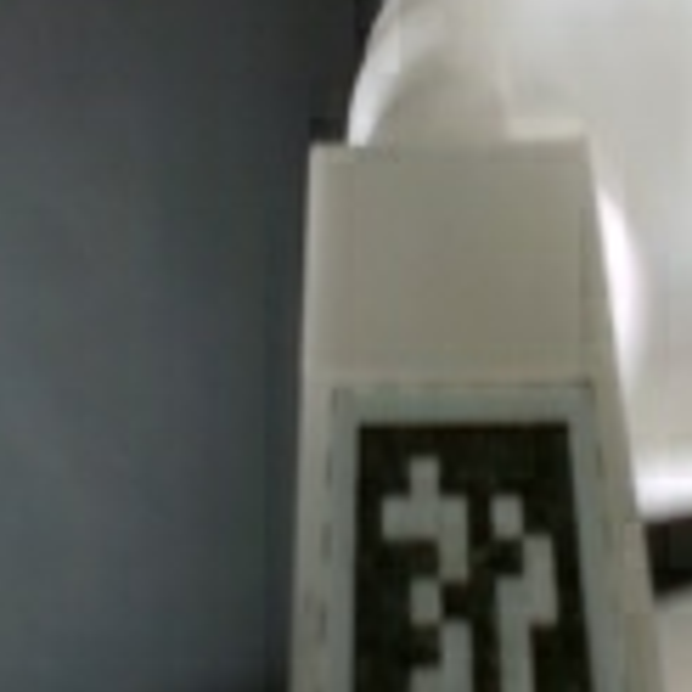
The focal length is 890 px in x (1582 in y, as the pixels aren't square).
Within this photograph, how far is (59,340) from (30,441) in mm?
17

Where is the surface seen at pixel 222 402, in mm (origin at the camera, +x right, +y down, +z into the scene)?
(-27, 7, 200)

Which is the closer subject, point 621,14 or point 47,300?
point 621,14

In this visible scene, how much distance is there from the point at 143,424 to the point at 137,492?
1.0 centimetres

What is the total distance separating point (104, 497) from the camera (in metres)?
0.208

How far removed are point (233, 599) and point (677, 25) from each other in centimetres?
12.2

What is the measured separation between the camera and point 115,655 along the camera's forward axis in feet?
0.717

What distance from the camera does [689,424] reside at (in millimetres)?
167

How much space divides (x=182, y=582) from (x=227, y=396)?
3.1cm

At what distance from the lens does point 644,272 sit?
180 millimetres

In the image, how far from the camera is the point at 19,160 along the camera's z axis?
18.9 cm

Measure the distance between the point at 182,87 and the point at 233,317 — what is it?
3.0 centimetres

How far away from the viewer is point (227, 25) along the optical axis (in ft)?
0.587

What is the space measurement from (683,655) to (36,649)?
15.2 centimetres

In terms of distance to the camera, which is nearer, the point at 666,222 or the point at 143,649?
the point at 666,222

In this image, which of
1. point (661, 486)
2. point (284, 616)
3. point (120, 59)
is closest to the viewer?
point (661, 486)

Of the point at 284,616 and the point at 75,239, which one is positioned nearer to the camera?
the point at 75,239

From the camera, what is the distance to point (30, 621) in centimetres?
21.7

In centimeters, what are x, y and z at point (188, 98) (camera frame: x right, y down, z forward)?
(-3.1, -2.8, 18.3)

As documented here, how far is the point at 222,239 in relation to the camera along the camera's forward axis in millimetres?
190

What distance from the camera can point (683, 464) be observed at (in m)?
0.161

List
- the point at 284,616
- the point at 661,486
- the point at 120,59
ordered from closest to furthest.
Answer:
the point at 661,486 → the point at 120,59 → the point at 284,616

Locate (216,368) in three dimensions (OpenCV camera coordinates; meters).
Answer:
(-0.028, 0.003, 0.198)
